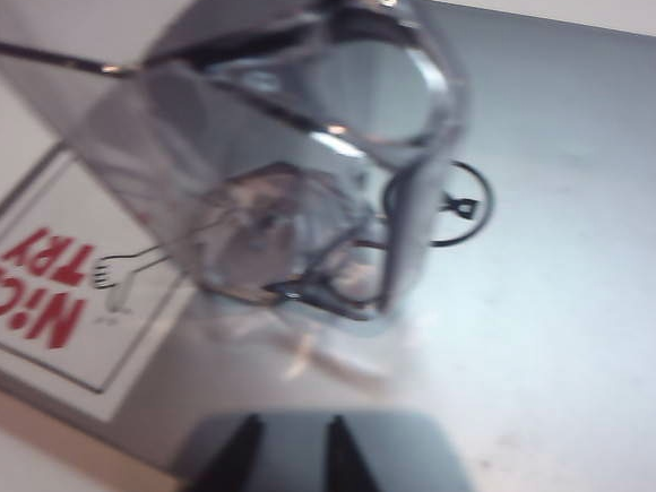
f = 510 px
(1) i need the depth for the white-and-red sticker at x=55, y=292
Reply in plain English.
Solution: From the lens, the white-and-red sticker at x=55, y=292 is about 0.183 m away.
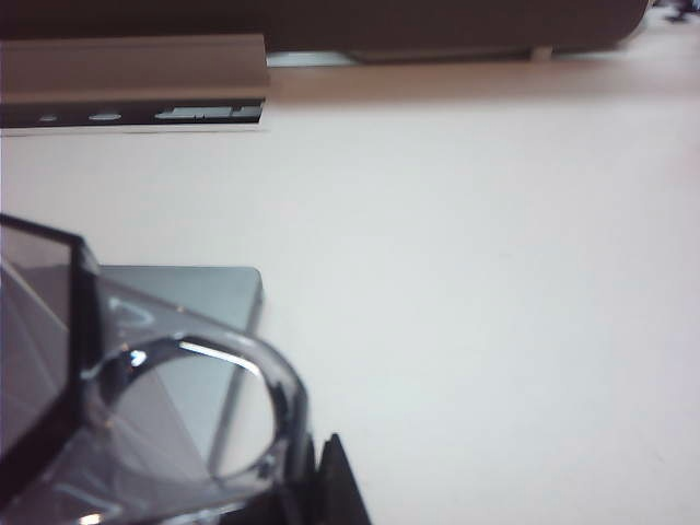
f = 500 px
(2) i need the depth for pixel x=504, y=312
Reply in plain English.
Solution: From the lens, pixel x=504, y=312 is about 0.312 m away.
